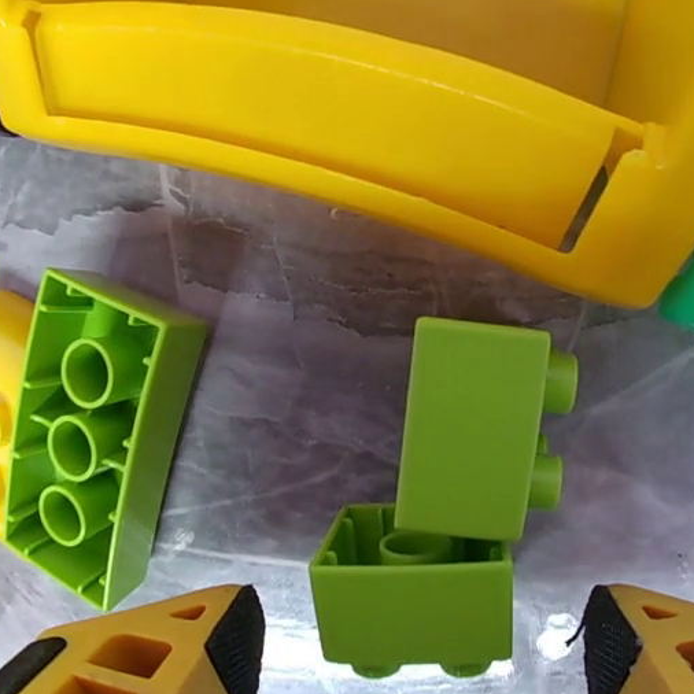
If a scanner read this picture from top to bottom, which of the square green brick seen at [477, 465] or the lime green lego seen at [111, 355] would get scanned first?
1. the square green brick
2. the lime green lego
Answer: 2. the lime green lego
If this photo is mirrored horizontally, which side of the lime green lego seen at [111, 355] will the square green brick seen at [477, 465] be on, right or left?
1. left
2. right
Answer: 1. left
Approaching the square green brick seen at [477, 465] to sweep it apart from the lime green lego seen at [111, 355]: come at it from the right or left, in camera terms?
1. left
2. right
Answer: 1. left
Which side should I shove the yellow bin seen at [542, 88] from, left or right, so it slides out of the frame across the closer side edge?
1. right
2. left
Answer: 2. left
